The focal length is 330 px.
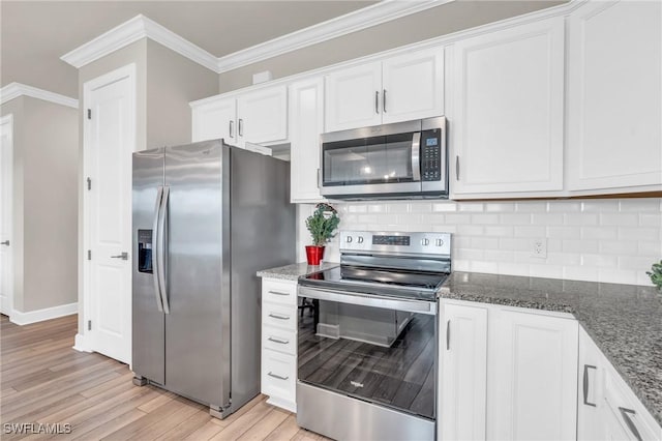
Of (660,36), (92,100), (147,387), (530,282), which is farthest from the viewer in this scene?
(92,100)

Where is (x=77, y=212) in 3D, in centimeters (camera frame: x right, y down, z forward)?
(-338, -10, 439)

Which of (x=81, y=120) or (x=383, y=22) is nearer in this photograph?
(x=383, y=22)

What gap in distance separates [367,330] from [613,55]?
1.72 metres

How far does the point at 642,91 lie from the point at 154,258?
8.99ft

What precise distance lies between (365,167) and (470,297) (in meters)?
0.98

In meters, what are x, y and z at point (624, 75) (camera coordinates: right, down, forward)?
(1.28, -0.63, 1.44)

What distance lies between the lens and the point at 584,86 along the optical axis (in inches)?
61.9

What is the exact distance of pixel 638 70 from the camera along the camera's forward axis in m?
1.39

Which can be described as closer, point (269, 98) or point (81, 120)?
point (269, 98)

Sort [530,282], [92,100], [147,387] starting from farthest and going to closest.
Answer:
[92,100] → [147,387] → [530,282]

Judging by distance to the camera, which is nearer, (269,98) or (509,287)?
(509,287)

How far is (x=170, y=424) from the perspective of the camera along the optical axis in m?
1.98

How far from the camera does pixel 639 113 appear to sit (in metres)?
1.39

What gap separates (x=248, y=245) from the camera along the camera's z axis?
2.20 meters

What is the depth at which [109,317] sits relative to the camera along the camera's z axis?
9.48 feet

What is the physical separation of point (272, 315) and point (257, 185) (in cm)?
87

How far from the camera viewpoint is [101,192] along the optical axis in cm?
295

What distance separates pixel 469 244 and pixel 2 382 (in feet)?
11.7

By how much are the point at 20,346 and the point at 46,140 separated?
7.90ft

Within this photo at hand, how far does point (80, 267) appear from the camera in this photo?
10.2 ft

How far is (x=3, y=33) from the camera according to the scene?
9.05 feet

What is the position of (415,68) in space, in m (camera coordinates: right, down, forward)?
(0.50, -0.91, 1.97)
